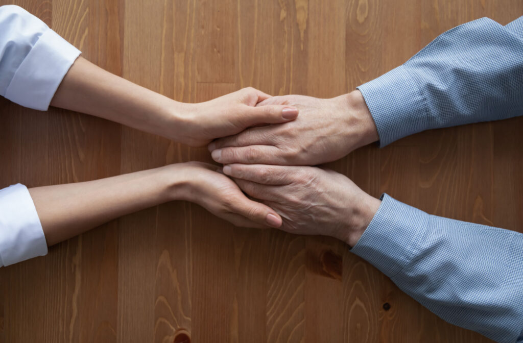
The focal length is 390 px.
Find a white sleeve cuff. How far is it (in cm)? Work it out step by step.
Pixel: (42, 71)
Endpoints: (20, 104), (64, 39)
Size in pixels = √((64 − 20)² + (104 − 39)²) = 78 px
Physical size ≈ 9.4 cm
Distance from the camera = focal length × physical size ÷ size in pixels = 390 × 9.4 ÷ 78 = 47.0 cm
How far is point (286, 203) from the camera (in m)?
0.484
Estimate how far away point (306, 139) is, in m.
0.480
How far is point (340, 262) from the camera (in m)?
0.524
